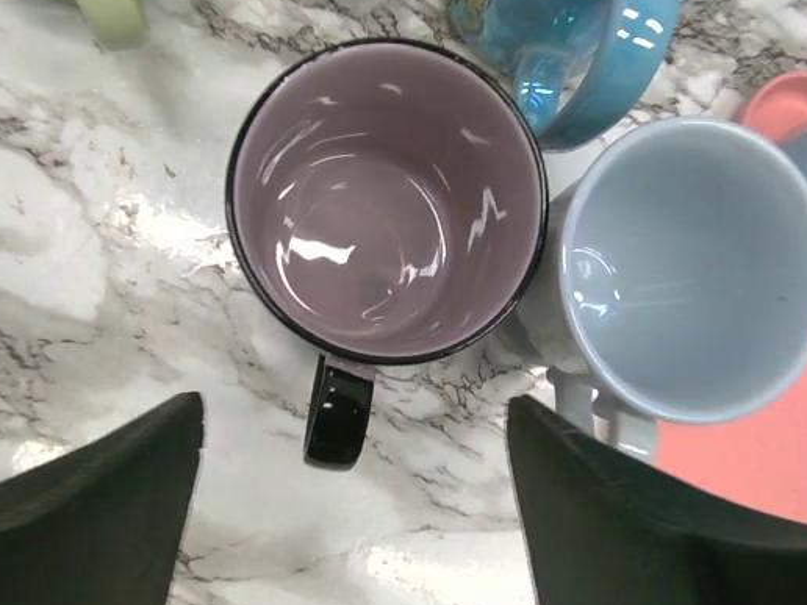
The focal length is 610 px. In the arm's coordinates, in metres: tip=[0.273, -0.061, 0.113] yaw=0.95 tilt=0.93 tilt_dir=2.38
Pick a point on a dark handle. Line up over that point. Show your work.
Dark handle: at (341, 396)
Spot straight below the gripper: (341, 404)
Gap right in the image ≈ 0.000 m
Gap up in the image ≈ 0.003 m
Image right, in the arm's axes = (cos(yaw), sin(yaw)) = (cos(0.95), sin(0.95)) = (0.582, 0.813)
Image up, in the arm's axes = (-sin(yaw), cos(yaw)) = (-0.813, 0.582)
Move = gap right · image right + gap up · image up = 0.000 · (0.582, 0.813) + 0.003 · (-0.813, 0.582) = (-0.002, 0.002) m
Goal = tip + move = (0.273, -0.061) + (-0.002, 0.002) = (0.271, -0.059) m
Distance to move = √((-0.002)² + 0.002²) = 0.003 m
Lined up to begin with (within 0.02 m)? 0.003 < 0.02, so yes
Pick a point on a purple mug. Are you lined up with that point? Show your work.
Purple mug: at (387, 194)
Spot straight below the gripper: (341, 404)
Gap right in the image ≈ 0.027 m
Gap up in the image ≈ 0.079 m
Image right, in the arm's axes = (cos(yaw), sin(yaw)) = (cos(0.95), sin(0.95)) = (0.582, 0.813)
Image up, in the arm's axes = (-sin(yaw), cos(yaw)) = (-0.813, 0.582)
Move = gap right · image right + gap up · image up = 0.027 · (0.582, 0.813) + 0.079 · (-0.813, 0.582) = (-0.049, 0.068) m
Goal = tip + move = (0.273, -0.061) + (-0.049, 0.068) = (0.224, 0.007) m
Distance to move = √((-0.049)² + 0.068²) = 0.084 m
Lined up (within 0.02 m)? 0.084 ≥ 0.02, so no
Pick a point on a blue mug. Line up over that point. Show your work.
Blue mug: at (551, 17)
Spot straight below the gripper: (341, 404)
Gap right in the image ≈ 0.074 m
Gap up in the image ≈ 0.130 m
Image right, in the arm's axes = (cos(yaw), sin(yaw)) = (cos(0.95), sin(0.95)) = (0.582, 0.813)
Image up, in the arm's axes = (-sin(yaw), cos(yaw)) = (-0.813, 0.582)
Move = gap right · image right + gap up · image up = 0.074 · (0.582, 0.813) + 0.130 · (-0.813, 0.582) = (-0.063, 0.136) m
Goal = tip + move = (0.273, -0.061) + (-0.063, 0.136) = (0.210, 0.075) m
Distance to move = √((-0.063)² + 0.136²) = 0.150 m
Lined up to begin with (within 0.02 m)? 0.150 ≥ 0.02, so no
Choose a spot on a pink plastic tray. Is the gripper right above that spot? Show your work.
Pink plastic tray: at (798, 460)
Spot straight below the gripper: (341, 404)
Gap right in the image ≈ 0.220 m
Gap up in the image ≈ -0.033 m
Image right, in the arm's axes = (cos(yaw), sin(yaw)) = (cos(0.95), sin(0.95)) = (0.582, 0.813)
Image up, in the arm's axes = (-sin(yaw), cos(yaw)) = (-0.813, 0.582)
Move = gap right · image right + gap up · image up = 0.220 · (0.582, 0.813) + (-0.033) · (-0.813, 0.582) = (0.155, 0.160) m
Goal = tip + move = (0.273, -0.061) + (0.155, 0.160) = (0.428, 0.099) m
Distance to move = √(0.155² + 0.160²) = 0.223 m
Lined up (within 0.02 m)? 0.223 ≥ 0.02, so no
